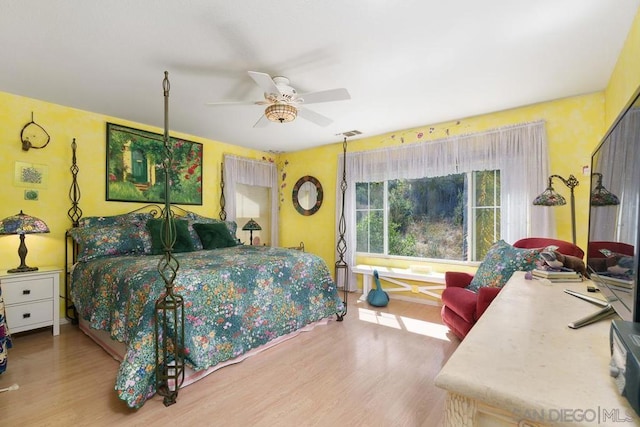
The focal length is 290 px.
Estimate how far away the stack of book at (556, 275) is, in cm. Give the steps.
Edges: (532, 274), (582, 278)
Actual size ≈ 30.2 cm
Size in pixels = √((582 − 532)² + (278 − 274)²) = 50 px
Distance from the camera = focal length × actual size ÷ size in pixels = 290 × 30.2 ÷ 50 = 175.2 cm
